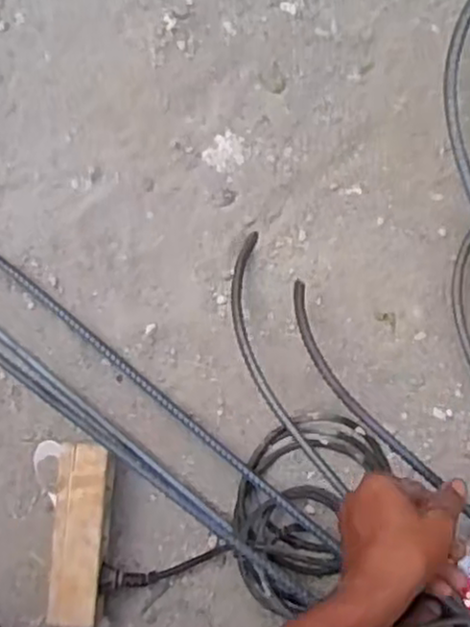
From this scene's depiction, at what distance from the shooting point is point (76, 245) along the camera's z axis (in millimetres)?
666

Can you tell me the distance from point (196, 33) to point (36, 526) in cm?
46.1

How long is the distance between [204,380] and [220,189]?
0.554 feet

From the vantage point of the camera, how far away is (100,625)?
623 millimetres

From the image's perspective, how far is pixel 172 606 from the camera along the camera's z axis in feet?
2.081

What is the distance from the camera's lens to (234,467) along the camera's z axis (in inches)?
24.83

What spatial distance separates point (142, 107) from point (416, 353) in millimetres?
321

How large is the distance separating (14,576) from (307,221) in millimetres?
420

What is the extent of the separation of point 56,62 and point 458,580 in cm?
54.5

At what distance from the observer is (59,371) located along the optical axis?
665 millimetres

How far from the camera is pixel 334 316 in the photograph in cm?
63.0

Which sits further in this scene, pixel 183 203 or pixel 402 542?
pixel 183 203

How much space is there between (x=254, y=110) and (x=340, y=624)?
42.9 centimetres

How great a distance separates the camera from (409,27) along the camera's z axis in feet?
2.091

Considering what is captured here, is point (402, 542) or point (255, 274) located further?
point (255, 274)

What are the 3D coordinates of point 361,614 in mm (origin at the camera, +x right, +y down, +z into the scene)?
(77, 184, 427)

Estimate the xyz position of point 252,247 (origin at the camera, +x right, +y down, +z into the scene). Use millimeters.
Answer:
(16, -57, 648)

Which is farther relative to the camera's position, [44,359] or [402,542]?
[44,359]

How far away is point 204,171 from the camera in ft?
2.136

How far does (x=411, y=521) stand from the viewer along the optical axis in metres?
0.465

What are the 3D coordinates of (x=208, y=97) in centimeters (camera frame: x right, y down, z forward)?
(-2.3, -18.5, 65.0)
